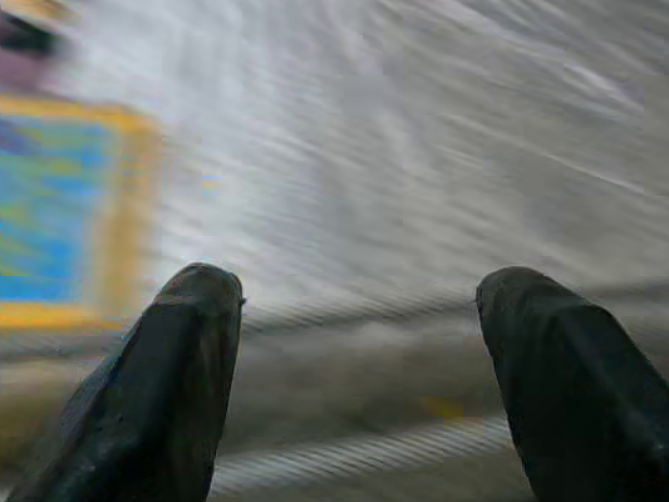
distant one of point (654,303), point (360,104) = point (360,104)
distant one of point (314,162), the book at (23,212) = point (314,162)
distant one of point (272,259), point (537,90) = point (537,90)
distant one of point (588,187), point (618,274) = point (588,187)
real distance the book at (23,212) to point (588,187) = 31.9 cm
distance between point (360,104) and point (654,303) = 22.4 cm
